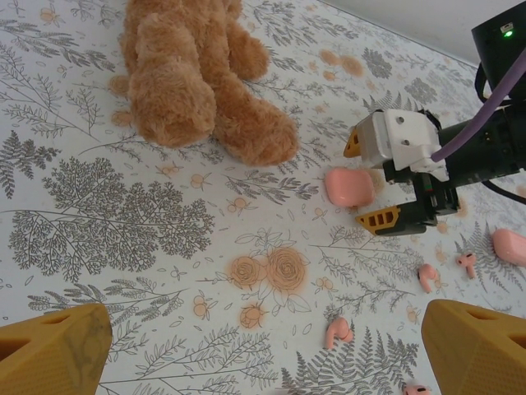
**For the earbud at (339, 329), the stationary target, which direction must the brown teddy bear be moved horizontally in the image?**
Right.

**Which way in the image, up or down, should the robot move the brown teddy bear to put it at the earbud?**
Down.

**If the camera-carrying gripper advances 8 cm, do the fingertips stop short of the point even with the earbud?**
Yes.

